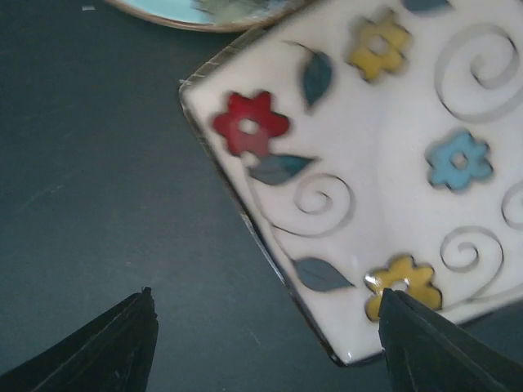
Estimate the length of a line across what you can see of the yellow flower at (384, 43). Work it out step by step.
True size: about 2.9 cm
Edge pixels: (360, 68), (402, 26)
Size in the image = sqrt((402 - 360)^2 + (68 - 26)^2) = 59 px
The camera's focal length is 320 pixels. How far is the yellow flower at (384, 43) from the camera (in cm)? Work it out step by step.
Depth = focal length * true size / size in the image = 320 * 2.9 / 59 = 15.7 cm
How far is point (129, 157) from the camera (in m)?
0.206
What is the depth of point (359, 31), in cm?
16.6
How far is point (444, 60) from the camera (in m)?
0.168
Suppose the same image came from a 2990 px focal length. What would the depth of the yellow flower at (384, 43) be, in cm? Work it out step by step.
Depth = focal length * true size / size in the image = 2990 * 2.9 / 59 = 147.0 cm
